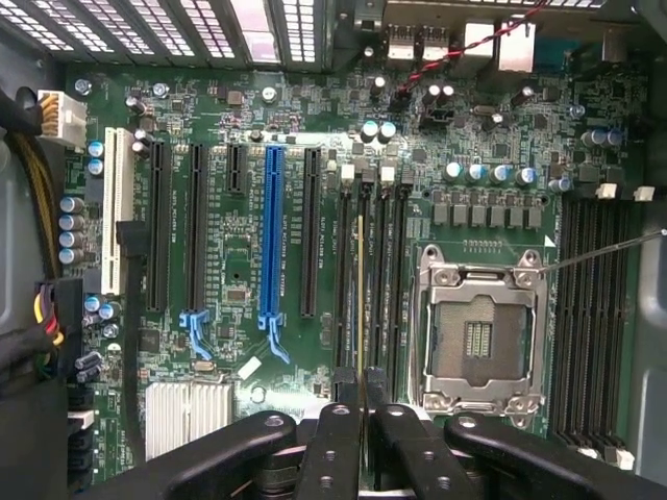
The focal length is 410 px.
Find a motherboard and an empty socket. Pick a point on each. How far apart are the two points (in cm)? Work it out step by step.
Motherboard: at (261, 115), depth ≈ 22.3 cm
Empty socket: at (479, 339), depth ≈ 22.7 cm
Gap across the image ≈ 17.2 cm
Depth gap = 22.7 - 22.3 = 0.4 cm
Straight-line distance = √(gap across the image² + depth gap²) = √(17.2² + 0.4²) = 17.2 cm
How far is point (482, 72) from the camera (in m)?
0.214
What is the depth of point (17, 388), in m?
0.178
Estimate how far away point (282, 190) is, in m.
0.222
